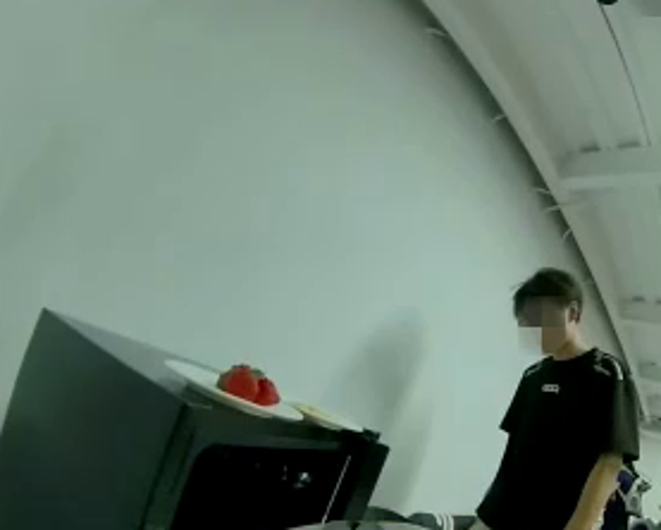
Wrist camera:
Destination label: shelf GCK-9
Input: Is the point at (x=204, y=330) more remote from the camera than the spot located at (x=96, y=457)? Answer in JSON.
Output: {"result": true}
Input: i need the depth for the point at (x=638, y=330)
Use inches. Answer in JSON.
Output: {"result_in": 118.1}
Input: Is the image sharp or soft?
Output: Soft and slightly blurry
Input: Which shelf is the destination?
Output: The destination is shelf GCK-9.
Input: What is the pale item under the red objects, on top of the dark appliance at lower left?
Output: A white plate
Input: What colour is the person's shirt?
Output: Black
